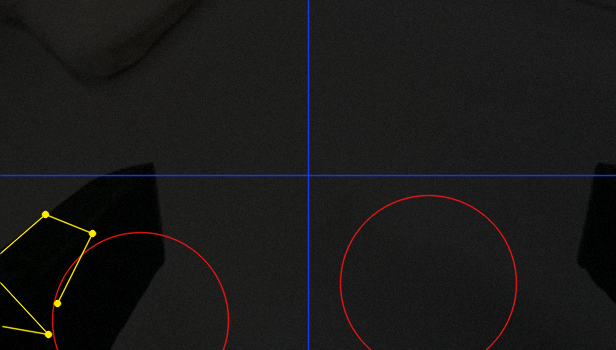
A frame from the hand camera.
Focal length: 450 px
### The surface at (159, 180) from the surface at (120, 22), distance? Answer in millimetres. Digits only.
100

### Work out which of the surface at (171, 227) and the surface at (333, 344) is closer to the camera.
surface at (333, 344)

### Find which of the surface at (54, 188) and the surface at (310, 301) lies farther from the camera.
surface at (54, 188)

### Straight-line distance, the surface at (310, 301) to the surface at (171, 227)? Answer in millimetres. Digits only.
62

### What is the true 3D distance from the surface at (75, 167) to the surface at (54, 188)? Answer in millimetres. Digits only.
12

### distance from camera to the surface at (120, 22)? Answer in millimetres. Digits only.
232

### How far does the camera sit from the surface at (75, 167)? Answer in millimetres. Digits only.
201

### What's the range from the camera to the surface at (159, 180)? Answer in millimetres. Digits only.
186

